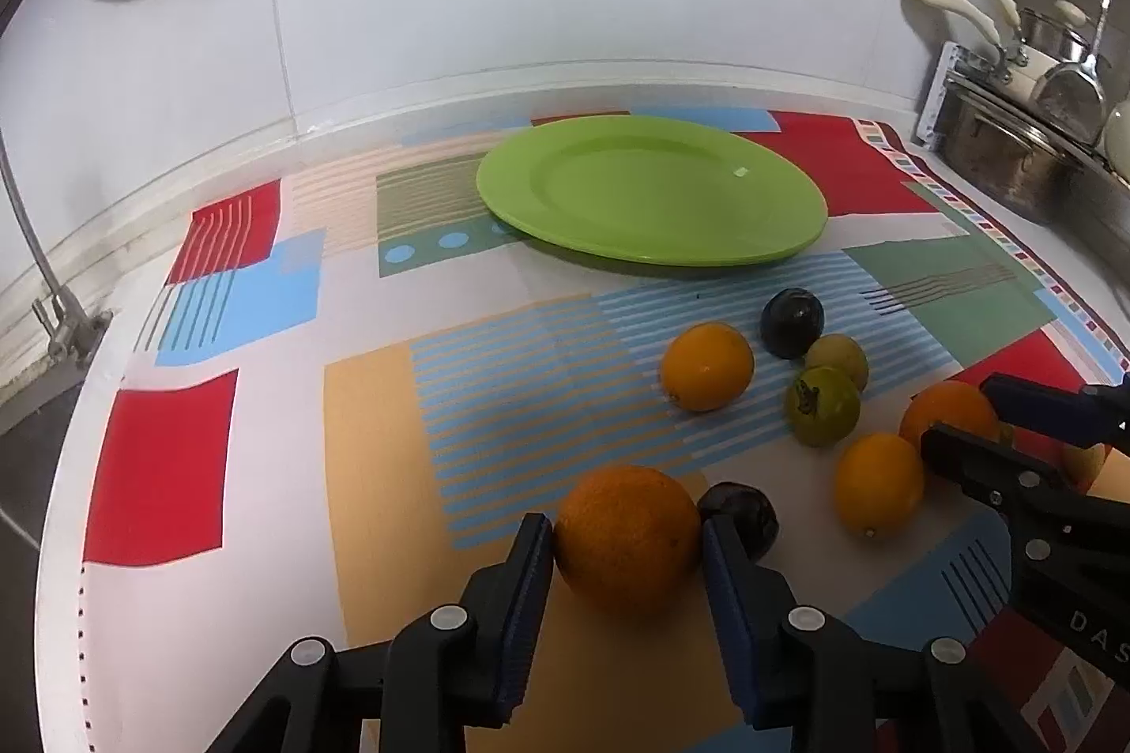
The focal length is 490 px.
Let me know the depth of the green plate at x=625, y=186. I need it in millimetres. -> 290
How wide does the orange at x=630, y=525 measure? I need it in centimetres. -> 3.4
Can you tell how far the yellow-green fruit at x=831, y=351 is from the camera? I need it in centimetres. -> 18.0
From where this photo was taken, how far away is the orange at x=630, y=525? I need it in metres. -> 0.105
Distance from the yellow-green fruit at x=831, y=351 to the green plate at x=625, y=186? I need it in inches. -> 7.1
